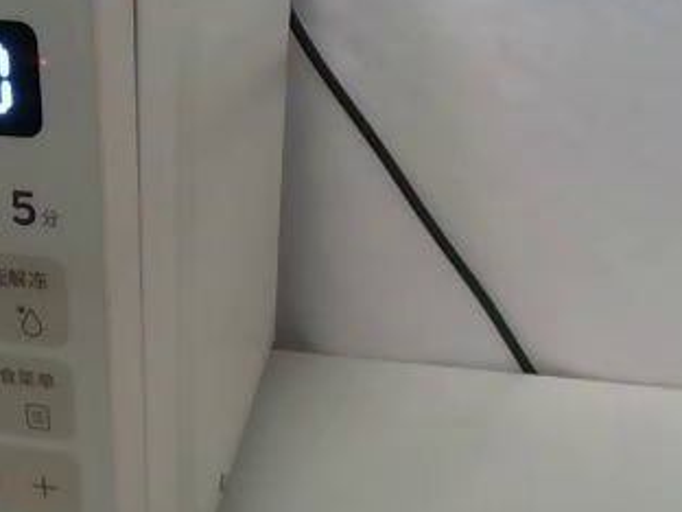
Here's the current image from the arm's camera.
| the spot at pixel 92,114-the spot at pixel 254,480 closer to camera | The spot at pixel 92,114. |
| the spot at pixel 328,270 camera distance | 50.5 centimeters. |
| spatial distance the spot at pixel 674,454 to the spot at pixel 92,114 | 38.6 centimeters. |
| sensor-to-spot at pixel 40,191 distance | 17.5 centimeters. |
| depth of the spot at pixel 479,447 | 44.8 centimeters. |
